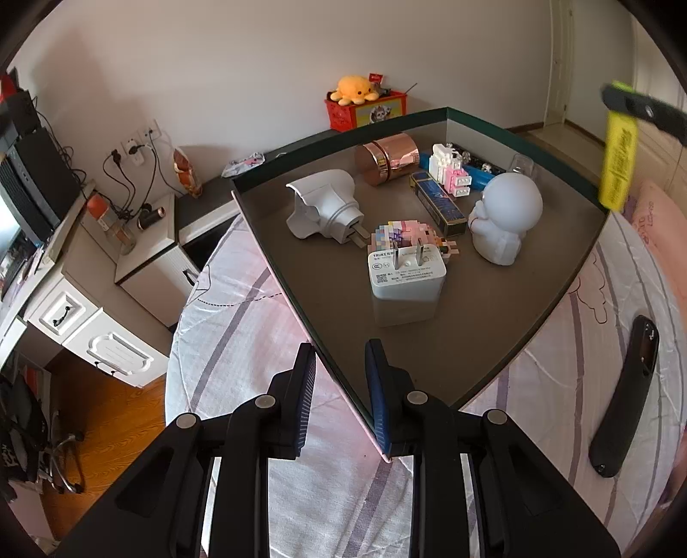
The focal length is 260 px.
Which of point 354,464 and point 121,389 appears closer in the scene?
point 354,464

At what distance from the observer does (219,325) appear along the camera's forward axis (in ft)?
0.611

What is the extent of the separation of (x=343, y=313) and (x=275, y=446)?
0.117 metres

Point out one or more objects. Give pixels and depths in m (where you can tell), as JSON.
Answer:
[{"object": "black remote-like bar", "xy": [627, 399]}, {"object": "rose-gold cylinder", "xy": [386, 156], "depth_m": 0.226}, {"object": "white charger", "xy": [405, 283], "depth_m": 0.131}, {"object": "dark shallow box", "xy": [493, 326], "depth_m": 0.153}, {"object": "white plug adapter", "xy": [323, 206], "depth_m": 0.187}, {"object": "blue box", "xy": [438, 204], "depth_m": 0.205}]

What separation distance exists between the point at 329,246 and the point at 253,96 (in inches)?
41.11

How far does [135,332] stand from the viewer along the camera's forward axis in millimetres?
725

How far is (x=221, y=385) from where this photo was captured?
0.156 m

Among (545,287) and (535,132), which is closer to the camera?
(545,287)

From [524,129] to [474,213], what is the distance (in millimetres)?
2941

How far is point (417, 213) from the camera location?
22.2 centimetres

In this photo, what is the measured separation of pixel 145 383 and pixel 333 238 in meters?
1.186

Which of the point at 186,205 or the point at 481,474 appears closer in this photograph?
the point at 481,474

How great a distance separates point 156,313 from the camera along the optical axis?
0.895 metres

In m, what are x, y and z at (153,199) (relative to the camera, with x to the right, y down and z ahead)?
(-0.801, -0.360, 0.907)

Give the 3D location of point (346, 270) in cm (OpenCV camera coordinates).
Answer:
(0.7, -0.9, 19.6)

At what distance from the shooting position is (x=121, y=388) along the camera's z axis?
894 millimetres

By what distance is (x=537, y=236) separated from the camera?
7.36 inches

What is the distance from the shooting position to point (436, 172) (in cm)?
22.0
